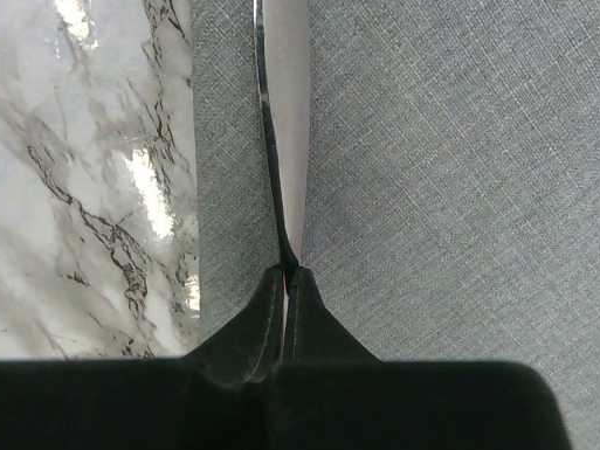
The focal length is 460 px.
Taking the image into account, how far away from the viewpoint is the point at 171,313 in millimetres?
171

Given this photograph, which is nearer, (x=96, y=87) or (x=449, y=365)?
(x=449, y=365)

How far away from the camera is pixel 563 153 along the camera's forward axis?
5.82 inches

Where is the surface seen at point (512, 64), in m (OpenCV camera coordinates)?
(0.064, -0.048, 0.135)

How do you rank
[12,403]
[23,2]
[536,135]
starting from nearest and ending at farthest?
1. [12,403]
2. [23,2]
3. [536,135]

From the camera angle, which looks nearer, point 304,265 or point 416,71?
point 416,71

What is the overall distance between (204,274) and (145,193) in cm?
3.4

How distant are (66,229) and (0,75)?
51mm

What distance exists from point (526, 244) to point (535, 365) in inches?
2.36

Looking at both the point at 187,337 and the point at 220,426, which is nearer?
the point at 220,426

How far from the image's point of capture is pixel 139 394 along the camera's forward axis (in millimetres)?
33

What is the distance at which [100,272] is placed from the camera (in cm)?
16.2

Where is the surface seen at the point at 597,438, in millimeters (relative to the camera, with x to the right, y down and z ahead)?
(139, 100, 212)

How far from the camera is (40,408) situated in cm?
3.2

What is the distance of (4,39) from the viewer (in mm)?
128

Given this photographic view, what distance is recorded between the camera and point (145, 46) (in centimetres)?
13.1

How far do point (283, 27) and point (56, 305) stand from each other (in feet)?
0.411

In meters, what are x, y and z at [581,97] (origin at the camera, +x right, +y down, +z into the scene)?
(0.088, -0.040, 0.140)

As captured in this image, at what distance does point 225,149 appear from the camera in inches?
5.48

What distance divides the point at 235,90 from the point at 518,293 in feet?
0.417

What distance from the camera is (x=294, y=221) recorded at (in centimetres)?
14.2

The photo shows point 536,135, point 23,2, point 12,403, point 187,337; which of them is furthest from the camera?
point 187,337
